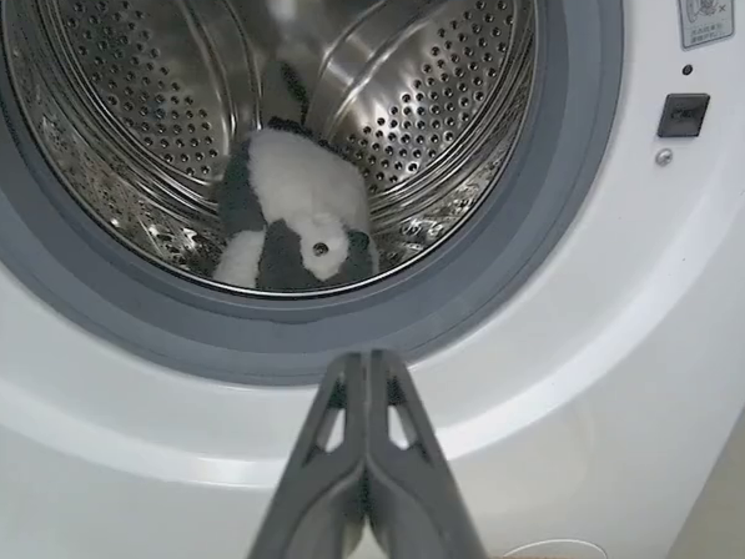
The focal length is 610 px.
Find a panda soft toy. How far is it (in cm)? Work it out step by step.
Pixel: (290, 192)
Endpoints: (217, 204), (367, 206)
Size in the image = √((367 - 217)² + (206 - 204)²) = 150 px
True size ≈ 14.4 cm
Distance = focal length × true size / size in the image = 610 × 14.4 / 150 = 58.6 cm
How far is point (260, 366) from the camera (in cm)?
38.7
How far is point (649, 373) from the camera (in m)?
0.384
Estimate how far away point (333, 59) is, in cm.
64.1
